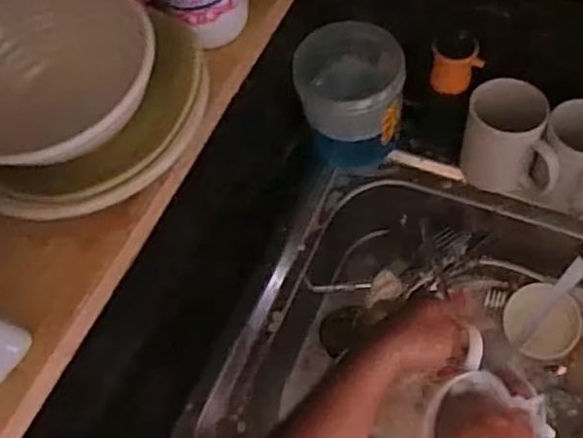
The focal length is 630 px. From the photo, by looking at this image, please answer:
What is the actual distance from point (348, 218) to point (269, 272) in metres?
0.160

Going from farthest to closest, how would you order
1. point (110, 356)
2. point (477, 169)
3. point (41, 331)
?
point (477, 169) → point (110, 356) → point (41, 331)

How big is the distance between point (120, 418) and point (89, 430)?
2.8 cm

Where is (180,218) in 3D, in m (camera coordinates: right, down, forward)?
(-0.105, -0.002, 0.623)

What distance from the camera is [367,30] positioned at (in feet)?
2.050

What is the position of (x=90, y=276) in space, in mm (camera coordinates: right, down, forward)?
(-91, 26, 301)

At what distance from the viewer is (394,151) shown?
0.713 m

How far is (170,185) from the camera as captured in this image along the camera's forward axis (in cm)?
33.2

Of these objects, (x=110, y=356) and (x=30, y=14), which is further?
(x=110, y=356)

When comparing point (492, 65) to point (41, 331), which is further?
point (492, 65)

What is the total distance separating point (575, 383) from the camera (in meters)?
0.648

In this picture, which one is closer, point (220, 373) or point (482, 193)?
point (220, 373)

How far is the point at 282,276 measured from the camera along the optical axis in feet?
2.224

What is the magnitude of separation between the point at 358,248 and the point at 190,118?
0.514 metres

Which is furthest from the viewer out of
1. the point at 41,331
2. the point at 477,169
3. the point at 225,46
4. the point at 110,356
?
the point at 477,169

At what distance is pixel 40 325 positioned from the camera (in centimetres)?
29.4

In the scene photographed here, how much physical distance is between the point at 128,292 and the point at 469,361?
31.2cm

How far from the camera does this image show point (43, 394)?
292 mm

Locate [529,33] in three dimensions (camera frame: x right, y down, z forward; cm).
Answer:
(23.5, -18.4, 59.2)

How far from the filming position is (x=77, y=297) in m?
0.298

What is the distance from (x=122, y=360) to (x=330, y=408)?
0.775 ft

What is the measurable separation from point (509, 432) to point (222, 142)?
38.2 cm

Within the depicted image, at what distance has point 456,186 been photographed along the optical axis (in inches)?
27.51
